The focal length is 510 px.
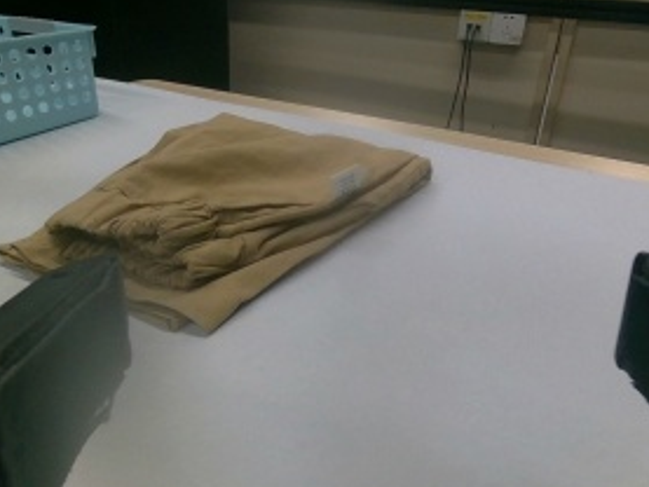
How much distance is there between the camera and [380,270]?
272 millimetres

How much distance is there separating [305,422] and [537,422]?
85 mm

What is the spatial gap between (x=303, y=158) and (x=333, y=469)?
0.755 ft

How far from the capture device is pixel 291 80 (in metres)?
1.654

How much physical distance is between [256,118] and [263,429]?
36.7 cm

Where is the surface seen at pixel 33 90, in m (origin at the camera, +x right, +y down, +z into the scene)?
(-0.252, -0.133, 0.437)

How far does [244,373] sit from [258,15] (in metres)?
1.610

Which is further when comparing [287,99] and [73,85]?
[287,99]

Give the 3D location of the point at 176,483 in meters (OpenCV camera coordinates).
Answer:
(-0.048, 0.078, 0.167)

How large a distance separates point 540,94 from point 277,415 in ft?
4.691

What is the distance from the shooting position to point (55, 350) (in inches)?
2.60

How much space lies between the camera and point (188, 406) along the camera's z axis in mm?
194

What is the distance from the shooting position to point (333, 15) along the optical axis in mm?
1503

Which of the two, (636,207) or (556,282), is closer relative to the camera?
(556,282)

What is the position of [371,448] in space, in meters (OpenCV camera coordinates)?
(0.016, 0.071, 0.178)

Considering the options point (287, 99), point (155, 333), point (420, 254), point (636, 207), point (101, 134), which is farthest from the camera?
point (287, 99)

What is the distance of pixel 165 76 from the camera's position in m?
1.366

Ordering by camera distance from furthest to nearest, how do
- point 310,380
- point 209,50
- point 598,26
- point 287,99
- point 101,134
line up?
point 287,99 → point 209,50 → point 598,26 → point 101,134 → point 310,380

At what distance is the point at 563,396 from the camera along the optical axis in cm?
19.8

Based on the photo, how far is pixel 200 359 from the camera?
215 millimetres

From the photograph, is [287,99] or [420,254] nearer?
[420,254]

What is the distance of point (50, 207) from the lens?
1.094 feet

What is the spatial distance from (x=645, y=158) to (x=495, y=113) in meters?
0.408
